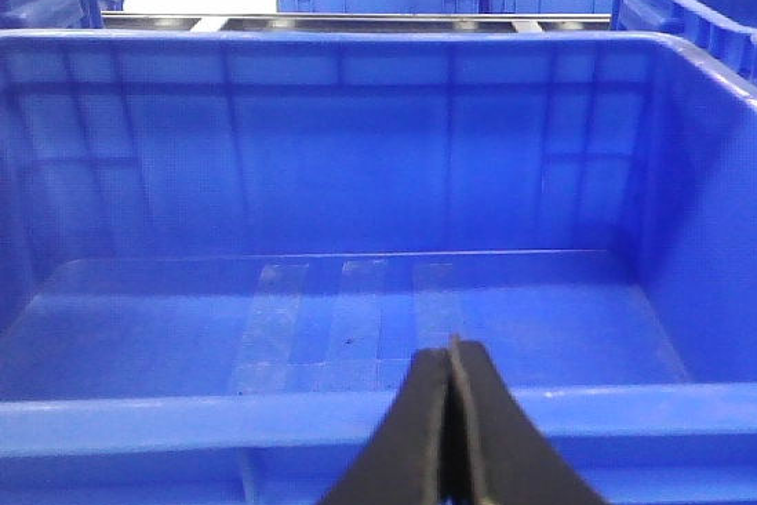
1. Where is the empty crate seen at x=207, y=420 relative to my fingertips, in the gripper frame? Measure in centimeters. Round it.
5 left, 2 down, 2 forward
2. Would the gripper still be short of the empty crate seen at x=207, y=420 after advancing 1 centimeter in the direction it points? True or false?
true
